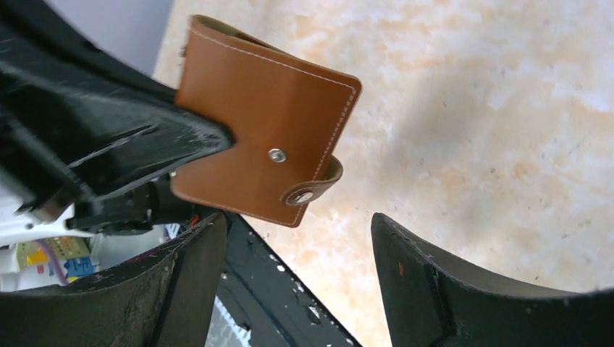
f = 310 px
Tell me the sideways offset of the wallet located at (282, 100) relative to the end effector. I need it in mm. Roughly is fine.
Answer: The side offset from the fingertips to the wallet works out to 7 mm left.
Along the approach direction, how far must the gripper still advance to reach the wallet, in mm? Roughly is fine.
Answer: The approach depth from the fingertips to the wallet is about 35 mm.
